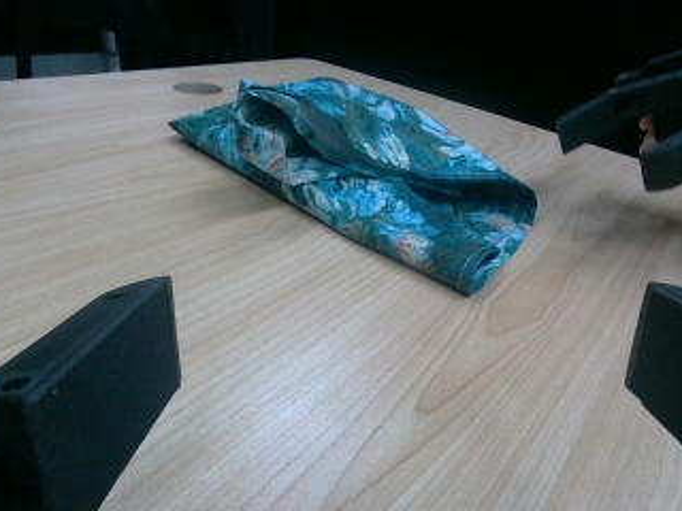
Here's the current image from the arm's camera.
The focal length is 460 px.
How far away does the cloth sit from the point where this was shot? Roughly 28.0 centimeters.
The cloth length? Roughly 17.9 centimeters at its longest.
